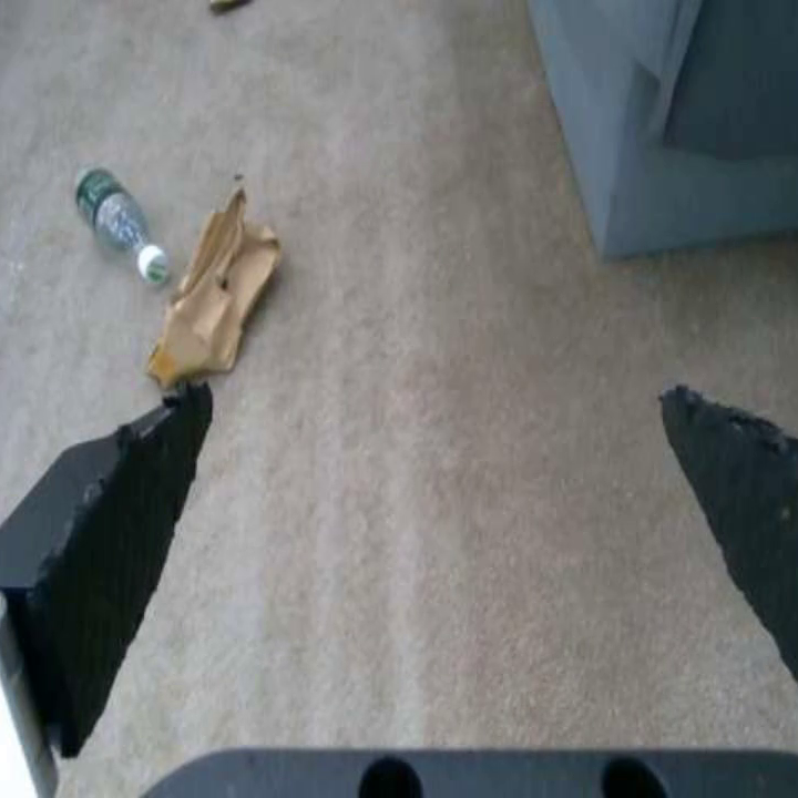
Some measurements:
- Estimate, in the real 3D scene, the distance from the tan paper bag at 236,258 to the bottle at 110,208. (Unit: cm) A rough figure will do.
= 19
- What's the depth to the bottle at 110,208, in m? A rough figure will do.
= 0.65
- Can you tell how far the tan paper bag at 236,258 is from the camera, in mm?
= 595
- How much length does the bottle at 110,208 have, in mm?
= 160
